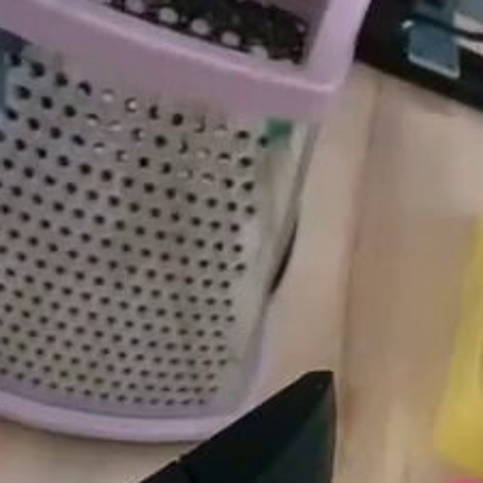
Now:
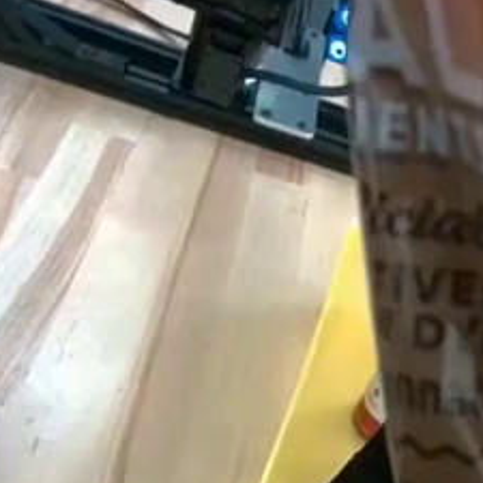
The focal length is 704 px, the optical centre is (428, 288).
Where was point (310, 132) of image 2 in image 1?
[455, 71]
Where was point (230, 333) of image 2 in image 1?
[411, 231]
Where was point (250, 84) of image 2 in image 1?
[407, 27]
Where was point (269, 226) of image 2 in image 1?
[427, 150]
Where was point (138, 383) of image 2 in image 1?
[350, 262]
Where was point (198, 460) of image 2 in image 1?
[402, 323]
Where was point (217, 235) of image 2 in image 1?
[389, 153]
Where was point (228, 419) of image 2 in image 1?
[419, 296]
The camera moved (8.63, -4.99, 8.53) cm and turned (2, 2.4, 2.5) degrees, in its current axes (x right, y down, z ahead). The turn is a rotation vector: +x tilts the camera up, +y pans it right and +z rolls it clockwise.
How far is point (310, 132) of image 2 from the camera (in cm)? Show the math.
In image 1: (455, 71)
Lens distortion: small
With the camera's turn undone = (455, 71) rotated by (-2, -2.4, -2.5) degrees = (417, 97)
Shift in x = 417 - 310 = 107 px
Pixels from centre = 417 - 428 = -11 px
Depth = (focal length * move right - pixels from centre * move ahead) / shift = (704 * 8.63 - (-11) * 8.53) / 107 = (6075.52 - (-93.83)) / 107 = 6169.35 / 107 = 57.7 cm
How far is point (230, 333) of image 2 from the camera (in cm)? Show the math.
In image 1: (411, 231)
Lens distortion: small
With the camera's turn undone = (411, 231) rotated by (-2, -2.4, -2.5) degrees = (380, 257)
Shift in x = 380 - 230 = 150 px
Pixels from centre = 380 - 428 = -48 px
Depth = (focal length * move right - pixels from centre * move ahead) / shift = (704 * 8.63 - (-48) * 8.53) / 150 = (6075.52 - (-409.44)) / 150 = 6484.96 / 150 = 43.2 cm
